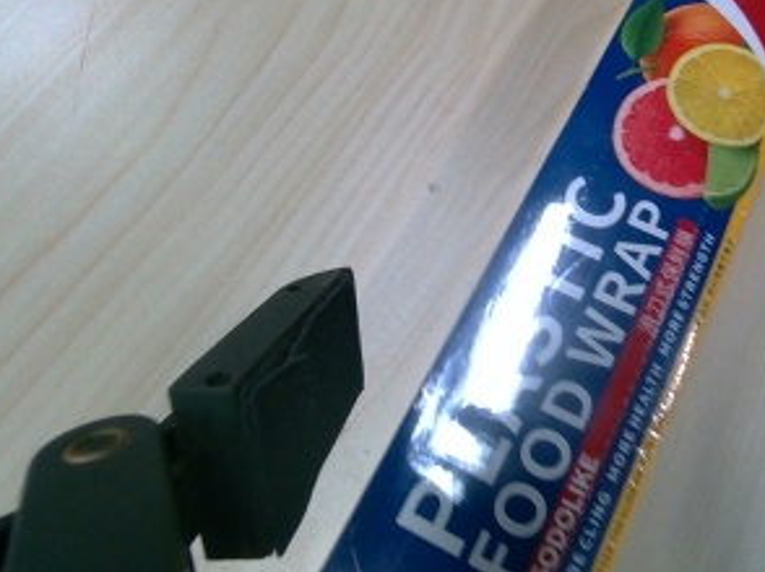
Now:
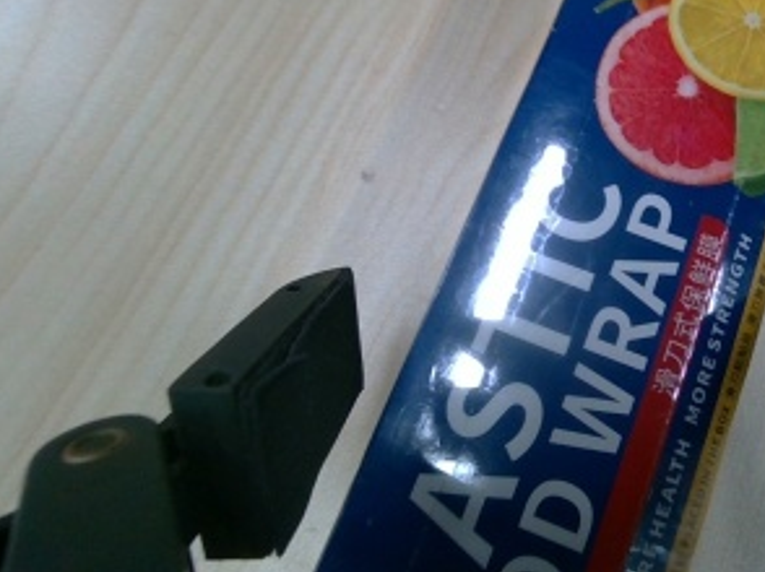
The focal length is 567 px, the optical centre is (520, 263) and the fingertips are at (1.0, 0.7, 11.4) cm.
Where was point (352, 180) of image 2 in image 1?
[421, 190]
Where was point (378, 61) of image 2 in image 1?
[448, 103]
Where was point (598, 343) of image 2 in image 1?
[603, 294]
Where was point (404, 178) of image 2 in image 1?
[460, 192]
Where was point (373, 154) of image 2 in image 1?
[438, 172]
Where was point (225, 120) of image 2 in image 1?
[328, 137]
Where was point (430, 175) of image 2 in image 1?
[480, 192]
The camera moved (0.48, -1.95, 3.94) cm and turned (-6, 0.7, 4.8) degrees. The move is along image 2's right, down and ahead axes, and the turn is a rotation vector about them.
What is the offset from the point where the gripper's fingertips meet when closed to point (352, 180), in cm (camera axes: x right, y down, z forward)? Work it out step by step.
Match in image 1: (421, 190)
Lens distortion: small
With the camera's turn undone = (421, 190) rotated by (6, -0.7, -4.8) degrees = (404, 138)
Shift in x = 404 − 352 = 52 px
Pixels from centre = 404 − 520 = -116 px
Depth = (focal length × move right − pixels from centre × move ahead) / shift = (567 × 0.48 − (-116) × 3.94) / 52 = (272.16 − (-457.04)) / 52 = 729.2 / 52 = 14.0 cm
Right of the camera = (x − centre x) × depth / focal length = (352 − 520) × 14.0 / 567 = -4.1 cm
Down from the camera = (y − centre y) × depth / focal length = (180 − 263) × 14.0 / 567 = -2.0 cm
From the fingertips = (right, down, depth) − fingertips = (-4.1, -2.0, 14.0) − (1.0, 0.7, 11.4) = (-5.1, -2.7, 2.6) cm
Between the fingers? no
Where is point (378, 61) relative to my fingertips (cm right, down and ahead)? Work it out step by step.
Match in image 1: (448, 103)
Lens distortion: small
With the camera's turn undone = (448, 103) rotated by (6, -0.7, -4.8) degrees = (422, 44)
Shift in x = 422 − 378 = 44 px
Pixels from centre = 422 − 520 = -98 px
Depth = (focal length × move right − pixels from centre × move ahead) / shift = (567 × 0.48 − (-98) × 3.94) / 44 = (272.16 − (-386.12)) / 44 = 658.28 / 44 = 15.0 cm
Right of the camera = (x − centre x) × depth / focal length = (378 − 520) × 15.0 / 567 = -3.8 cm
Down from the camera = (y − centre y) × depth / focal length = (61 − 263) × 15.0 / 567 = -5.3 cm
From the fingertips = (right, down, depth) − fingertips = (-3.8, -5.3, 15.0) − (1.0, 0.7, 11.4) = (-4.8, -6.0, 3.6) cm
Between the fingers? no
